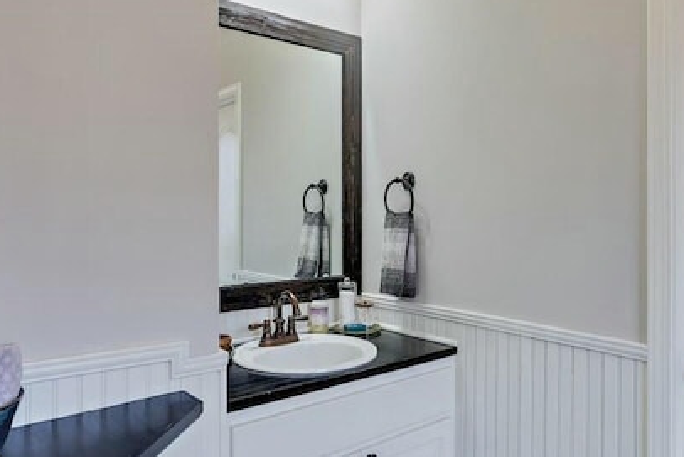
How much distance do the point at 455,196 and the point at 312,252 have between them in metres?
0.66

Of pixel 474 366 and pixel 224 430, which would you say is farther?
pixel 474 366

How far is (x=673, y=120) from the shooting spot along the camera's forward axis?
1317 mm

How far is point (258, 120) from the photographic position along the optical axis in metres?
2.17

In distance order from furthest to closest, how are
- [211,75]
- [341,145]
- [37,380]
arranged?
1. [341,145]
2. [211,75]
3. [37,380]

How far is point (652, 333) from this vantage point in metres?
1.34

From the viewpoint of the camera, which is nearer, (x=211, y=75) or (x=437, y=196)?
(x=211, y=75)

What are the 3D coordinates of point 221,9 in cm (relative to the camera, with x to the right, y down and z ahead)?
(-43, -79, 202)

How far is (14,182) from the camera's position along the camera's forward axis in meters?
1.23

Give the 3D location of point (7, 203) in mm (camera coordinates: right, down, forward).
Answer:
(-711, -53, 1224)

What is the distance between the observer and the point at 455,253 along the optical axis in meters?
1.93

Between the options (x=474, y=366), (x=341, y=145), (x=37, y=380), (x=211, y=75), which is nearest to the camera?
(x=37, y=380)

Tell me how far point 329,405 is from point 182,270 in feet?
1.91

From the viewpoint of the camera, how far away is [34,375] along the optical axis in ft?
4.00

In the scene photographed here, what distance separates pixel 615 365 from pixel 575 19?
990 millimetres

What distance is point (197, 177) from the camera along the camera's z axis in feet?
4.74

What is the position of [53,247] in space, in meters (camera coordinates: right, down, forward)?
(-0.64, 0.04, 1.27)

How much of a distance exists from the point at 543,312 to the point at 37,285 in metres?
1.35

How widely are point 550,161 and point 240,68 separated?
1187 millimetres

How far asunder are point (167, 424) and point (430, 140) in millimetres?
1318

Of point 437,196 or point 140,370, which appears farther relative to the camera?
point 437,196

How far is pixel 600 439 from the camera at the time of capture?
148 cm

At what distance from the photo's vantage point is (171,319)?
1405mm
